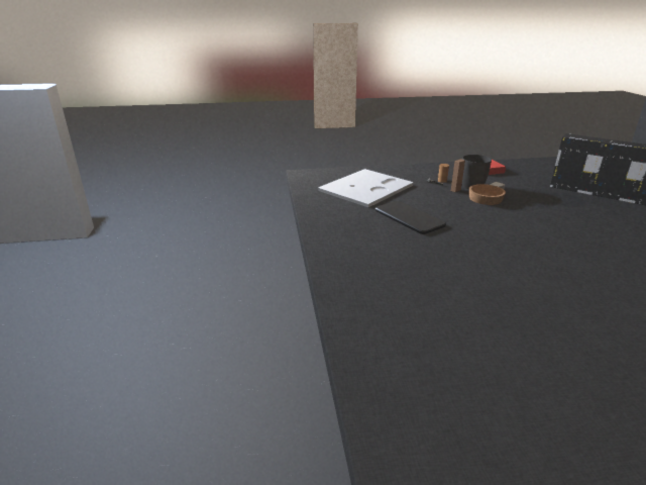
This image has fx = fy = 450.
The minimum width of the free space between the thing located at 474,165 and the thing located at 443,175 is 3 cm.
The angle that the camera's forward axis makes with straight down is 62°.
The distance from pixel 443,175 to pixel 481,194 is 12 cm.
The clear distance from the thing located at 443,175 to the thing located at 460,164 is 5 cm.
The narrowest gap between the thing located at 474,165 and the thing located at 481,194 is 1 cm.
